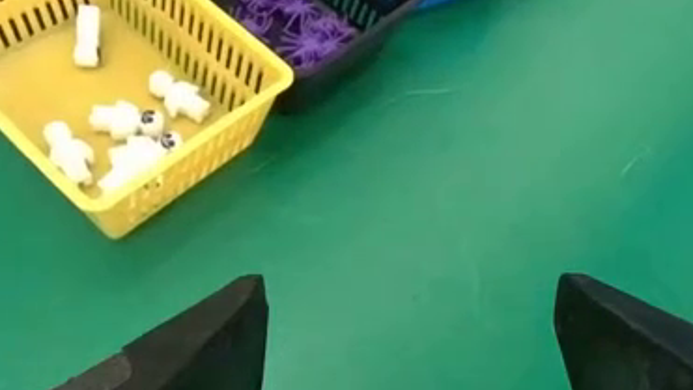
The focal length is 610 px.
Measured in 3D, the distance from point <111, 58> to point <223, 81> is 6.7 cm.
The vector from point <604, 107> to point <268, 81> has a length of 23.5 cm.
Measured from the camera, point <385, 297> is 29.1 cm away.
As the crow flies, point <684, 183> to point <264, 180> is 26.3 cm.
